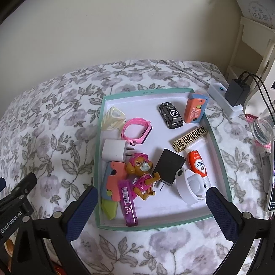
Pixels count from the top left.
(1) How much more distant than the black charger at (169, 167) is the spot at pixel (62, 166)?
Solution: The front-to-back separation from the black charger at (169, 167) back to the spot at pixel (62, 166) is 0.060 m.
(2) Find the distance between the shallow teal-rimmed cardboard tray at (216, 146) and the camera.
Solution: The camera is separated from the shallow teal-rimmed cardboard tray at (216, 146) by 0.214 m.
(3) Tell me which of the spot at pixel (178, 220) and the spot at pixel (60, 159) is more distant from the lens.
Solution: Between the spot at pixel (178, 220) and the spot at pixel (60, 159), the object deeper in the scene is the spot at pixel (60, 159).
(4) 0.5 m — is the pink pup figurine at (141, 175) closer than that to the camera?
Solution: Yes.
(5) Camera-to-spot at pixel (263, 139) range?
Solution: The spot at pixel (263, 139) sits 0.229 m from the camera.
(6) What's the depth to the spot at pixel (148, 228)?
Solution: The depth of the spot at pixel (148, 228) is 0.157 m.
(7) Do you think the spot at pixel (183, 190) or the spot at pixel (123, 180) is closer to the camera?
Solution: From the camera's viewpoint, the closer of the spot at pixel (183, 190) and the spot at pixel (123, 180) is the spot at pixel (183, 190).
